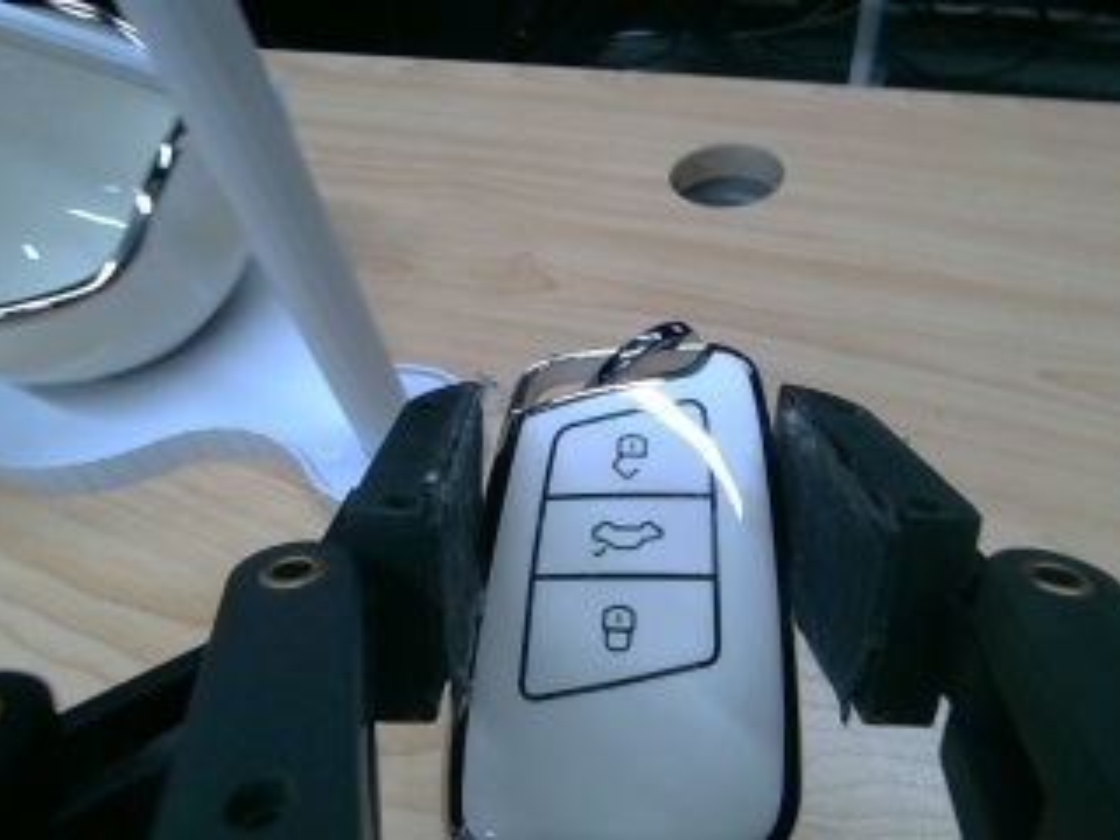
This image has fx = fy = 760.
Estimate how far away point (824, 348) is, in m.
0.264
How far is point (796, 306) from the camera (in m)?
0.279
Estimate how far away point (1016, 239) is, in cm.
28.5
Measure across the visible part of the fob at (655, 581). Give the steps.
Actual size: about 3.5 cm
Opposite edges: (488, 581), (778, 581)
Size in the image = 778 - 488 = 290 px
